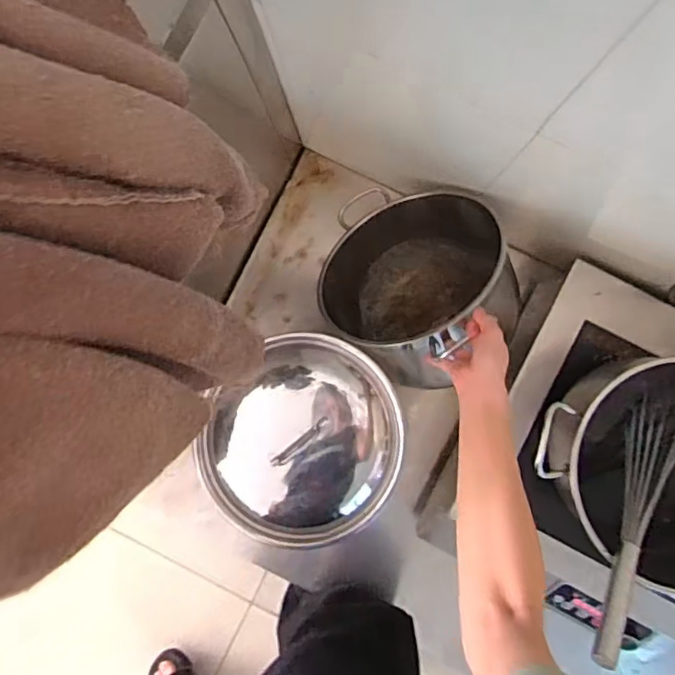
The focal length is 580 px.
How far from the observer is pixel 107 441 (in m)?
0.225

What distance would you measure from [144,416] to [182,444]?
33 millimetres

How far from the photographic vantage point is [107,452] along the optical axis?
227 millimetres

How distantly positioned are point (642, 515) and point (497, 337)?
0.284 meters

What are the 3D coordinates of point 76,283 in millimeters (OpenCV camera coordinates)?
(-86, -19, 192)

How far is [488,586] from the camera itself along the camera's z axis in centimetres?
48.3

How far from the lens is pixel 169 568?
49.35 inches

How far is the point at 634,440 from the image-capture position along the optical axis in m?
0.721

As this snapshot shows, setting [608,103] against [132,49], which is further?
[608,103]

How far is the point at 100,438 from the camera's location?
8.68 inches

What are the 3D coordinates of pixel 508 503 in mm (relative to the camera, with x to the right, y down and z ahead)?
(149, 141, 510)

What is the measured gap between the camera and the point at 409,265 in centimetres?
90.2

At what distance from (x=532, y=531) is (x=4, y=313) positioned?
45.5cm

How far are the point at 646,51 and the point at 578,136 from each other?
15.4 cm

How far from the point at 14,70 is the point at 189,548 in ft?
4.034

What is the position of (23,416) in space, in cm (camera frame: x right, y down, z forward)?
(-9.7, 2.3, 18.5)

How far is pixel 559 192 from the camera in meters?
0.878

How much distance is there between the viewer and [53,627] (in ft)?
4.269

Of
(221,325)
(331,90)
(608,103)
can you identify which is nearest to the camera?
(221,325)

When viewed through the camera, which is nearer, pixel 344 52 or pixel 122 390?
pixel 122 390

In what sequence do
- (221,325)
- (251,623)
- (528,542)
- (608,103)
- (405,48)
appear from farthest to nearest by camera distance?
(251,623)
(405,48)
(608,103)
(528,542)
(221,325)

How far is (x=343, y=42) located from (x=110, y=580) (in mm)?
1153
